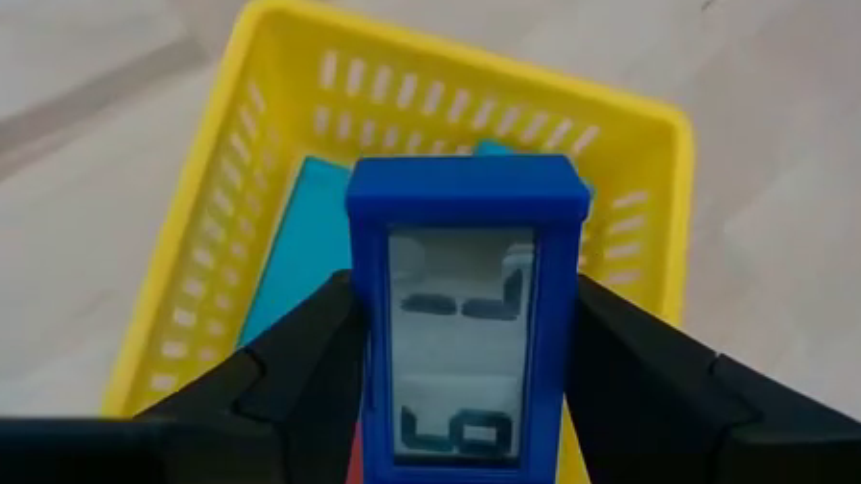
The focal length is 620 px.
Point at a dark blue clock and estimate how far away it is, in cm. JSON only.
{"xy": [464, 221], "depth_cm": 8.9}
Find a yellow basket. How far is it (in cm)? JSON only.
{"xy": [341, 89], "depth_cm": 16.3}
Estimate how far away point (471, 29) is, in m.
0.212
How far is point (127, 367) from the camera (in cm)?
11.7
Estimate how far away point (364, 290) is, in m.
0.094
